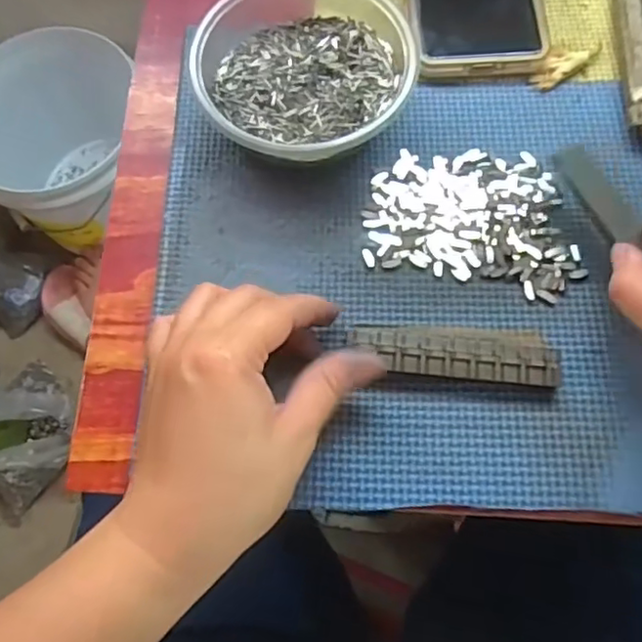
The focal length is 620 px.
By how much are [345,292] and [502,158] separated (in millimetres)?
117

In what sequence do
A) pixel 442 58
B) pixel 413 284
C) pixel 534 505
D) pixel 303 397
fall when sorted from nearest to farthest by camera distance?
1. pixel 303 397
2. pixel 534 505
3. pixel 413 284
4. pixel 442 58

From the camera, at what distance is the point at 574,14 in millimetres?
378

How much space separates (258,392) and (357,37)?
20.9 cm

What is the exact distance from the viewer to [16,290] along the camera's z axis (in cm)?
93.4

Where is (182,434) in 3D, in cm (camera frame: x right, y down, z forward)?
(-5.3, 4.3, 23.5)

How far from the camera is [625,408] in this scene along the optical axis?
0.997 ft

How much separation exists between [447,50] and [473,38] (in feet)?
0.057

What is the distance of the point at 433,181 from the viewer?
33.7 cm

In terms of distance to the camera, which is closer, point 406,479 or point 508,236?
point 406,479

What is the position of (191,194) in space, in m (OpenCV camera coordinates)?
(-0.072, -0.070, 0.337)

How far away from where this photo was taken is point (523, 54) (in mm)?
358

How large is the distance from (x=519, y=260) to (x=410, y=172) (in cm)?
7.3

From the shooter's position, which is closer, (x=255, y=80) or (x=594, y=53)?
(x=255, y=80)

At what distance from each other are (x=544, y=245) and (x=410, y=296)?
0.073 m

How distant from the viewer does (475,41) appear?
14.21 inches

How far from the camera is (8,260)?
95.8cm

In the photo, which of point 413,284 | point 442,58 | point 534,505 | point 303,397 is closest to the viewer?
point 303,397

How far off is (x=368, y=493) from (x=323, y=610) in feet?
0.780

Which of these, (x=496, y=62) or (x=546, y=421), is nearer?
(x=546, y=421)

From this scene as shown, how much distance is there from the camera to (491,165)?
0.341m

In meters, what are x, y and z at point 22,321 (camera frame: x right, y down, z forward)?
(-0.475, 0.000, 0.958)

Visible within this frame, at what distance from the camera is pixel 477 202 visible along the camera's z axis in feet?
1.085
